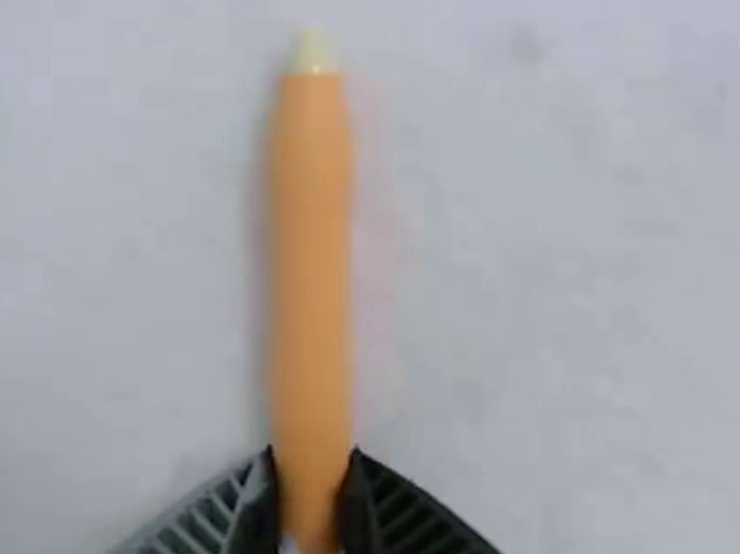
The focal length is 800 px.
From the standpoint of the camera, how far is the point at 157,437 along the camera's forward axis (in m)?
0.141

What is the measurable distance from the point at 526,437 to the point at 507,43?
6.4 centimetres

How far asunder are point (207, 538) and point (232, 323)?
4.1 cm

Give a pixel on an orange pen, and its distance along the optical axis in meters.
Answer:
(307, 244), 0.130 meters

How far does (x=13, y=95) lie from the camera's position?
0.420ft

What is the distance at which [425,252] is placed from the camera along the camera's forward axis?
0.131 metres

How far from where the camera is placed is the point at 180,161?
13.0cm

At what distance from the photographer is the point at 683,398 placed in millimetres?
133

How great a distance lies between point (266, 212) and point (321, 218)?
0.010 metres

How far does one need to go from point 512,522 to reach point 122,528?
0.071 m

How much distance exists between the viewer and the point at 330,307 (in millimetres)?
131

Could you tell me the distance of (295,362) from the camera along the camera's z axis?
0.130 meters

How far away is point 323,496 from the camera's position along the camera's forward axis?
0.412 feet

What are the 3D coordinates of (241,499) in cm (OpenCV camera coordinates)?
(-1.9, 3.2, 11.4)

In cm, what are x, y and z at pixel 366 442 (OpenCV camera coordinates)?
(-0.1, 2.9, 13.9)
